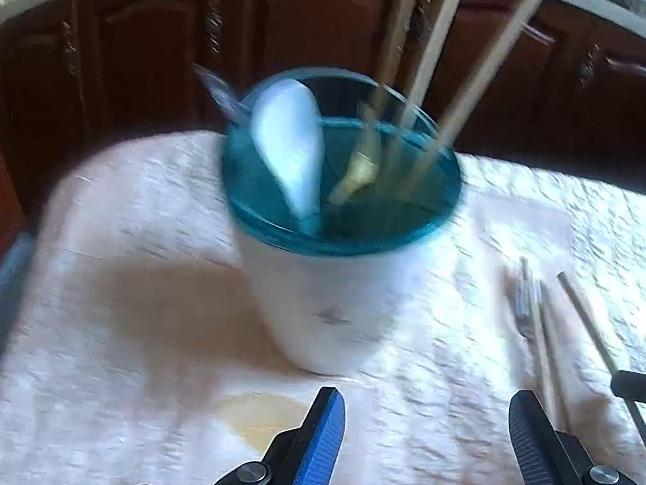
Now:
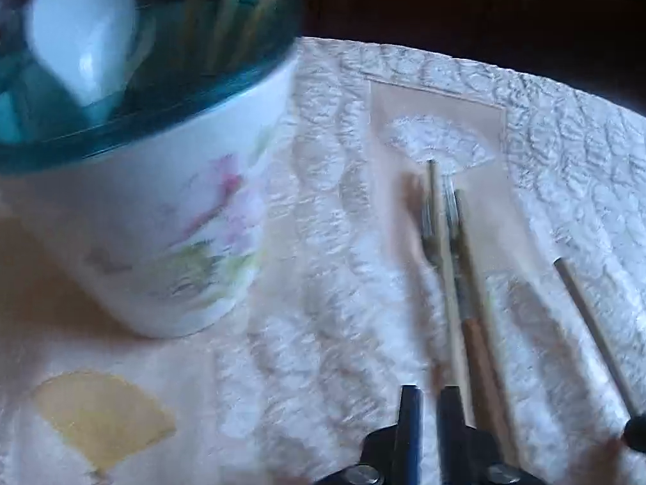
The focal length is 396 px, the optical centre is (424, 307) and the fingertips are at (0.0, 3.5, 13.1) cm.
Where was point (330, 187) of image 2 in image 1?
[449, 276]
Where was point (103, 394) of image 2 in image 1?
[279, 410]
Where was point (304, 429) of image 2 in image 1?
[439, 442]
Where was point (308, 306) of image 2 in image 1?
[438, 360]
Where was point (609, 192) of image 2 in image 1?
out of view
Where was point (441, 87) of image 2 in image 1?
[525, 197]
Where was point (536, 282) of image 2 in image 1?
[594, 349]
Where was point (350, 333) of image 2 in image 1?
[468, 379]
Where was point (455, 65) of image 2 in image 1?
[534, 177]
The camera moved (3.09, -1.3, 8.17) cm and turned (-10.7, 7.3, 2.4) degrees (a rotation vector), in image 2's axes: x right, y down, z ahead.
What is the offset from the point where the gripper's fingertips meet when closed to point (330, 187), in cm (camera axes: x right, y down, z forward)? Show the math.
Match in image 1: (449, 276)
Lens distortion: too large to triangulate
Depth: about 22.0 cm
Right of the camera: about -5.5 cm
Down from the camera: about -7.1 cm
From the fingertips = (right, down, depth) - fingertips = (-5.5, -7.1, 22.0) - (0.0, 3.5, 13.1) = (-5.5, -10.6, 8.9) cm
Between the fingers? no
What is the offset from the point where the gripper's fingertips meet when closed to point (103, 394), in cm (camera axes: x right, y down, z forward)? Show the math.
Match in image 1: (279, 410)
Lens distortion: too large to triangulate
Depth: about 12.6 cm
Right of the camera: about -13.9 cm
Down from the camera: about 3.8 cm
From the fingertips = (right, down, depth) - fingertips = (-13.9, 3.8, 12.6) - (0.0, 3.5, 13.1) = (-13.9, 0.3, -0.5) cm
Between the fingers? no
